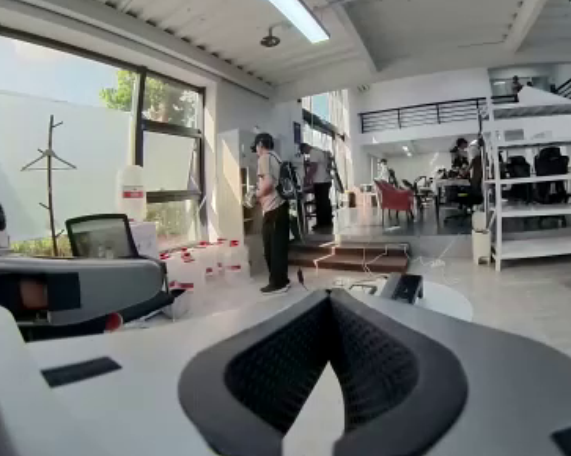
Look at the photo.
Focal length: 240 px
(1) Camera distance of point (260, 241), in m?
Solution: Approximately 3.082 meters.
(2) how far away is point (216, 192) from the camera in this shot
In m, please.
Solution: Approximately 3.031 meters.
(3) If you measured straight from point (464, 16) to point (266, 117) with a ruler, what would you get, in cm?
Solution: Approximately 321.8 centimeters.
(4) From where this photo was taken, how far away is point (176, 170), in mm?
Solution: Approximately 2937 millimeters.
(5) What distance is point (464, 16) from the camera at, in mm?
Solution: Approximately 1394 millimeters.
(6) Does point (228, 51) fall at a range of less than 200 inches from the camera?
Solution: Yes.
